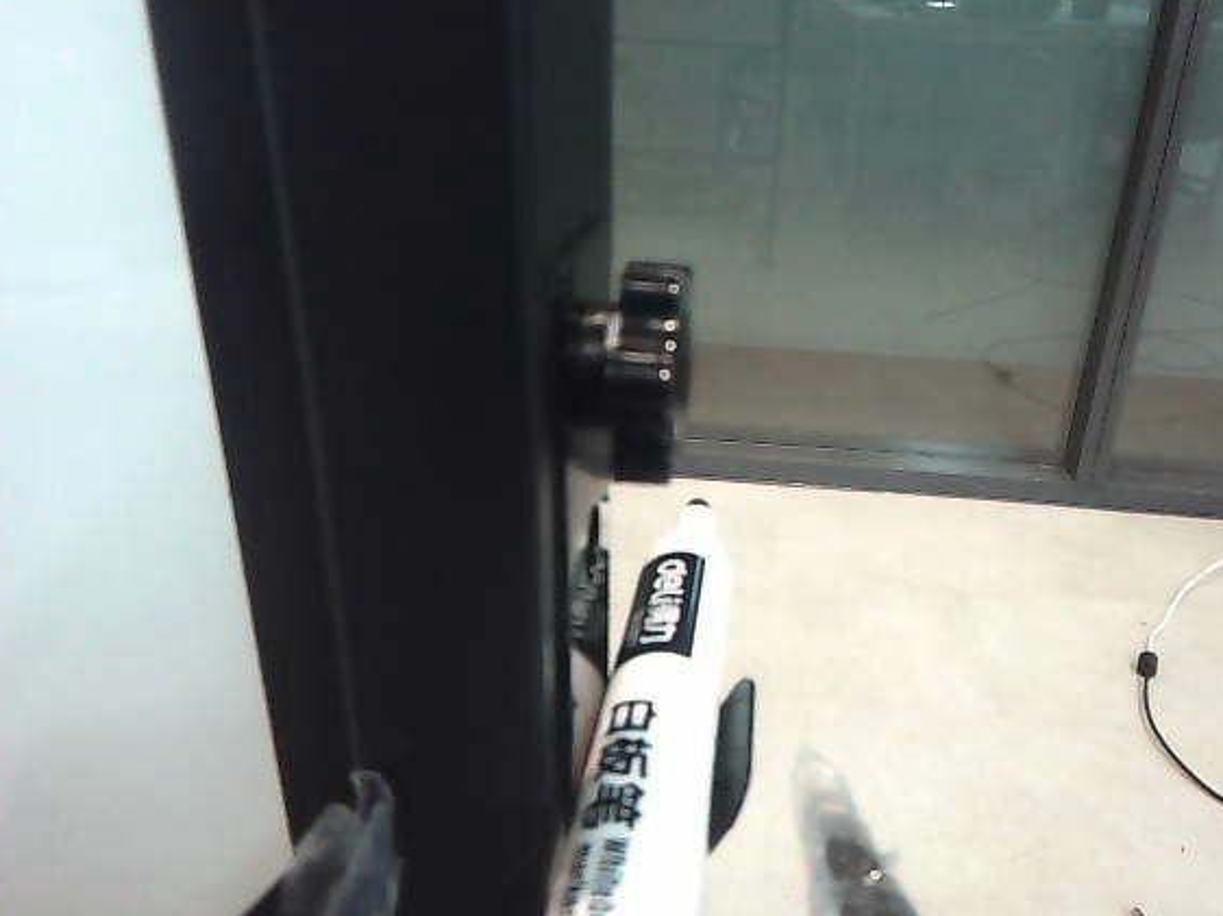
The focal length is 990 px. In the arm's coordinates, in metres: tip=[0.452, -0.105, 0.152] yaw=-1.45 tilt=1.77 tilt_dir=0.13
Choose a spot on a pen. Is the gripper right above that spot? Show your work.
Pen: at (651, 736)
Spot straight below the gripper: (596, 832)
Error right in the picture ≈ 0.005 m
Error up in the picture ≈ 0.015 m
Picture right, in the arm's axes = (cos(yaw), sin(yaw)) = (cos(-1.45), sin(-1.45)) = (0.121, -0.993)
Picture up, in the arm's axes = (-sin(yaw), cos(yaw)) = (0.993, 0.121)
Move = error right * picture right + error up * picture up = 0.005 * (0.121, -0.993) + 0.015 * (0.993, 0.121) = (0.015, -0.003) m
Target = tip + move = (0.452, -0.105) + (0.015, -0.003) = (0.467, -0.108) m
Distance to move = sqrt(0.015^2 + (-0.003)^2) = 0.015 m
Lined up (within 0.02 m)? 0.015 < 0.02, so yes
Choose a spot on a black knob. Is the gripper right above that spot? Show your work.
Black knob: at (621, 355)
Spot straight below the gripper: (596, 832)
Error right in the picture ≈ 0.001 m
Error up in the picture ≈ 0.006 m
Picture right, in the arm's axes = (cos(yaw), sin(yaw)) = (cos(-1.45), sin(-1.45)) = (0.121, -0.993)
Picture up, in the arm's axes = (-sin(yaw), cos(yaw)) = (0.993, 0.121)
Move = error right * picture right + error up * picture up = 0.001 * (0.121, -0.993) + 0.006 * (0.993, 0.121) = (0.006, 0.000) m
Target = tip + move = (0.452, -0.105) + (0.006, 0.000) = (0.458, -0.105) m
Distance to move = sqrt(0.006^2 + 0.000^2) = 0.006 m
Lined up (within 0.02 m)? 0.006 < 0.02, so yes
